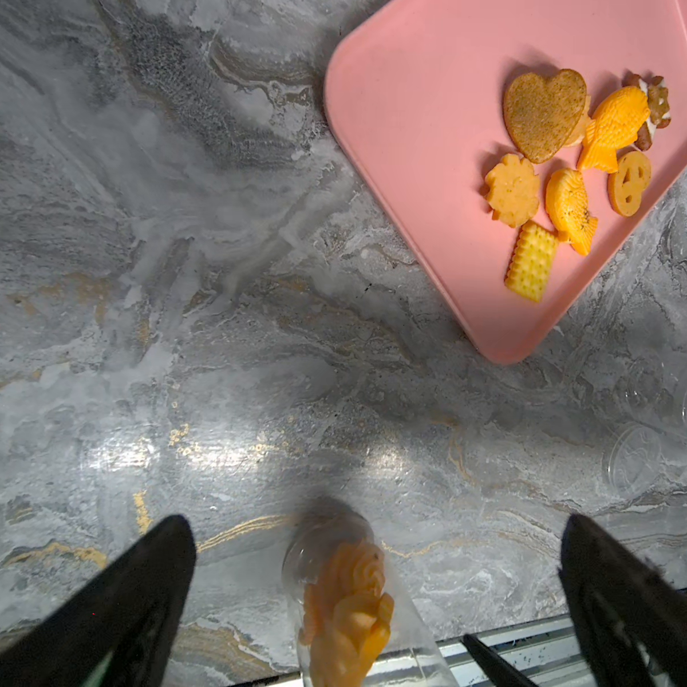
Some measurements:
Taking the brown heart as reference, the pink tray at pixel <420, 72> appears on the left side in the photo.
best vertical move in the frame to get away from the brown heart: down
